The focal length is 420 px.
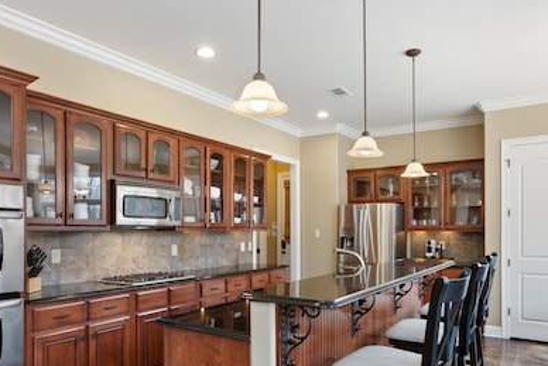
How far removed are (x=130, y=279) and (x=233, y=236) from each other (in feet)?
5.84

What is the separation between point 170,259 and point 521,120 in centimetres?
428

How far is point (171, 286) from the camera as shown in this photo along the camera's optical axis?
3531 mm

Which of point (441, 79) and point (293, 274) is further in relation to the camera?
point (293, 274)

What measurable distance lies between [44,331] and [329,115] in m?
4.21

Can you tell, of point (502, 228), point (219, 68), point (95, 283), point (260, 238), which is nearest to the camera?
point (95, 283)

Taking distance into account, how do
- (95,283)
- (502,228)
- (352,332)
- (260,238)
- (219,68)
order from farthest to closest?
(260,238) > (502,228) > (219,68) > (95,283) > (352,332)

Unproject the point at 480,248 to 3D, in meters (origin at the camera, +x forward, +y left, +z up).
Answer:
(5.58, -2.78, -0.89)

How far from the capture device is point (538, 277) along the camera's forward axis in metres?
4.75

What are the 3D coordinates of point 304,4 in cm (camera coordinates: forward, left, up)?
(305, -21, 120)

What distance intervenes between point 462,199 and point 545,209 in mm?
1039

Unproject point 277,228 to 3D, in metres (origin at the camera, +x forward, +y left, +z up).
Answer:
(7.35, -0.06, -0.81)

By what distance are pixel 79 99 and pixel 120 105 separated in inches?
15.8

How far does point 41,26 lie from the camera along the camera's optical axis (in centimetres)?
331

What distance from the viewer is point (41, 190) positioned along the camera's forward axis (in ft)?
9.86

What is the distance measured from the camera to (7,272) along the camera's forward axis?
2.47m

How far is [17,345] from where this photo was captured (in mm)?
2456

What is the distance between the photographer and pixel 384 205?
5.81m

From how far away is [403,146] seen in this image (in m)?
6.29

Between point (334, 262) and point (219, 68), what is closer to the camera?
point (219, 68)

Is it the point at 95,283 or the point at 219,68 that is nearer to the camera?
the point at 95,283

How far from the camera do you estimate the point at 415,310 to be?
3411mm

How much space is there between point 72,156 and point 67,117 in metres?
0.28
